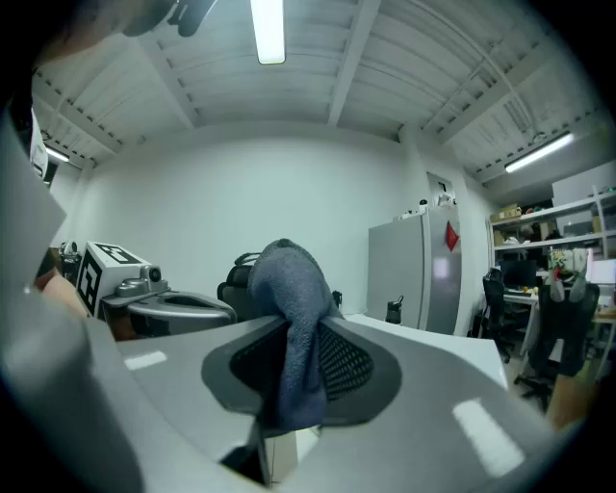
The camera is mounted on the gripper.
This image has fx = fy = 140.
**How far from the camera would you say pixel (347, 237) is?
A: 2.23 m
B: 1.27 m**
B

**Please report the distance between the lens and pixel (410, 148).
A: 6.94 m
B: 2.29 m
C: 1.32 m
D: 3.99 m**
C

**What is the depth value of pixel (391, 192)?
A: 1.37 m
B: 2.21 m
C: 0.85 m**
A

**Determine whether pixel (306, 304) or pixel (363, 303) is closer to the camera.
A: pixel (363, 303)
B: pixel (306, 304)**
B

